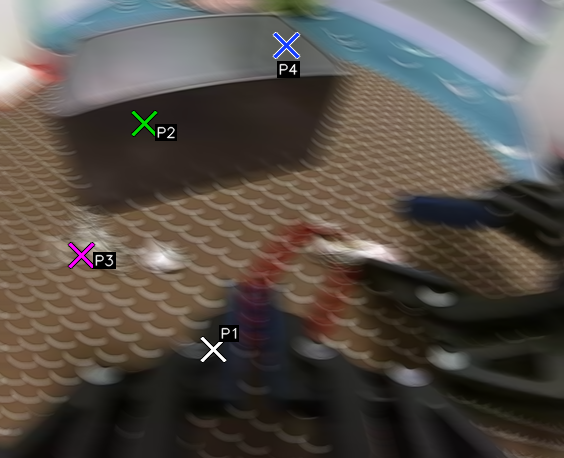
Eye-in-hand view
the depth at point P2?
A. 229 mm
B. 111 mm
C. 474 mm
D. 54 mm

B

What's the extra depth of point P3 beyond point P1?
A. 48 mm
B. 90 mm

A

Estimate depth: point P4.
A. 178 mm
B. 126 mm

A

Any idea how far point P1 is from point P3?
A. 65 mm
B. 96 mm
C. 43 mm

B

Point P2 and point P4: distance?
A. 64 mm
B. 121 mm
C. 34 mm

B

